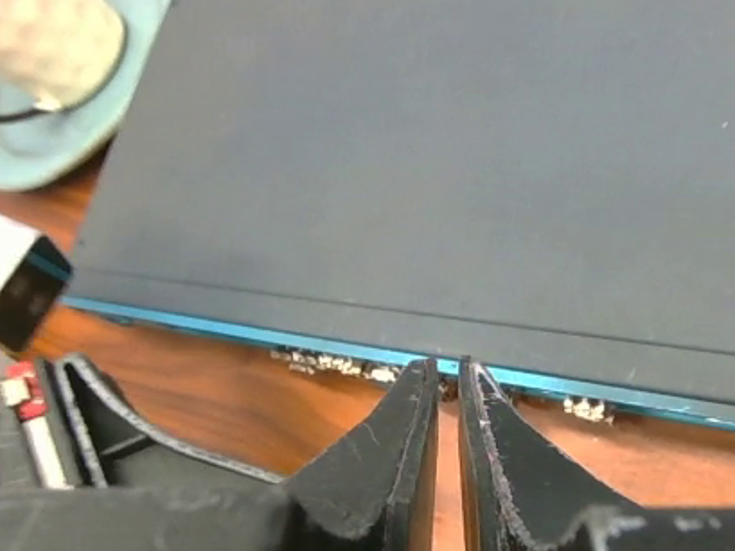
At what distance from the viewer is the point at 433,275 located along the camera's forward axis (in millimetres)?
277

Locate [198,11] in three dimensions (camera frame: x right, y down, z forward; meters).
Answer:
(-0.095, -0.151, 0.419)

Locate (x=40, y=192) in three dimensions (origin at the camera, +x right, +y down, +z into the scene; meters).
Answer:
(-0.224, -0.057, 0.515)

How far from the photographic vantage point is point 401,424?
10.5 centimetres

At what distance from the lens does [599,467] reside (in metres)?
0.09

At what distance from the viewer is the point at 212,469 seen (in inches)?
10.30

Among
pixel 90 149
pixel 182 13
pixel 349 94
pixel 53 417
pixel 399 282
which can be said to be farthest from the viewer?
pixel 90 149

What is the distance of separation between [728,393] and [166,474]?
0.19 m

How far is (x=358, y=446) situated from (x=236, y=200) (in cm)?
26.6

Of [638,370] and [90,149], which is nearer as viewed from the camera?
[638,370]

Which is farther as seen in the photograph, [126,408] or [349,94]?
[349,94]

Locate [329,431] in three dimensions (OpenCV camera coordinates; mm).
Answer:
(-5, 23, 103)

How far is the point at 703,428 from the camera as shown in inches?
9.66

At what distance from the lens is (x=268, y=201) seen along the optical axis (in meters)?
0.34

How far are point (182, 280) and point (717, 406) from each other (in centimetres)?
24.5

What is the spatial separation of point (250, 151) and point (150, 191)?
0.07 metres

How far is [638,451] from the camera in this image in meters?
0.26

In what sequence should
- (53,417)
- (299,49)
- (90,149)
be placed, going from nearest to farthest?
(53,417) → (299,49) → (90,149)

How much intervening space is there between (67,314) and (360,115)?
24.1 centimetres

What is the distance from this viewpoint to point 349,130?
1.074 ft

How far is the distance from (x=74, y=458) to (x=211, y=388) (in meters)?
0.13

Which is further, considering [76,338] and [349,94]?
[76,338]

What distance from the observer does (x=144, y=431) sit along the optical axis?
0.845 ft
